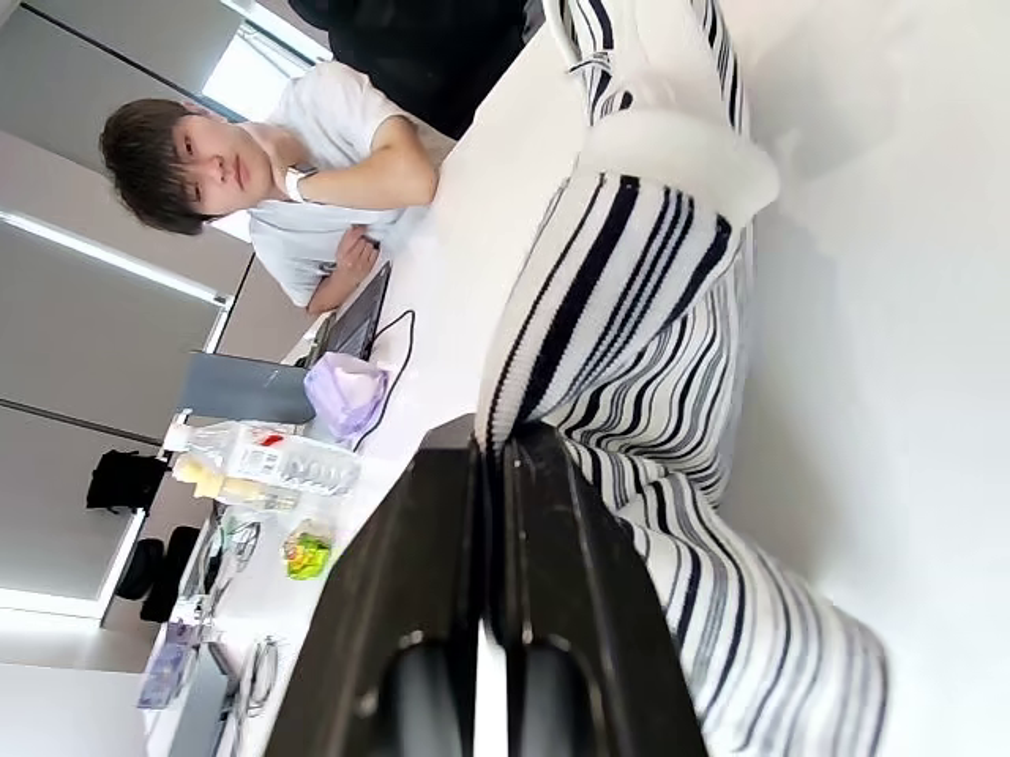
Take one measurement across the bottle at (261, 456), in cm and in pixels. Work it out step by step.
True size ~ 6.4 cm
Endpoints: (257, 481), (267, 428)
Size in the image = sqrt((267 - 257)**2 + (481 - 428)**2) = 54 px
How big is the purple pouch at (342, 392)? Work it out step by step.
True size ~ 10.1 cm
Endpoints: (327, 424), (359, 360)
Size in the image = sqrt((359 - 327)**2 + (424 - 360)**2) = 72 px
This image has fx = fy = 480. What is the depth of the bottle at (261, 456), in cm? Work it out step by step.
Distance = focal length * true size / size in the image = 480 * 6.4 / 54 = 56.9 cm
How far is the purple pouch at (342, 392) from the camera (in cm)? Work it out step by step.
Distance = focal length * true size / size in the image = 480 * 10.1 / 72 = 67.3 cm
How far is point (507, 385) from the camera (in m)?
0.078
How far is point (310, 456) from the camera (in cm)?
59.0
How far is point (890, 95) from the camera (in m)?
0.242
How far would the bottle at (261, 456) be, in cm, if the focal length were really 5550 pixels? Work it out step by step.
Distance = focal length * true size / size in the image = 5550 * 6.4 / 54 = 657.8 cm
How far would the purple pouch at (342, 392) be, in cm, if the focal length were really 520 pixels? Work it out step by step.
Distance = focal length * true size / size in the image = 520 * 10.1 / 72 = 72.9 cm
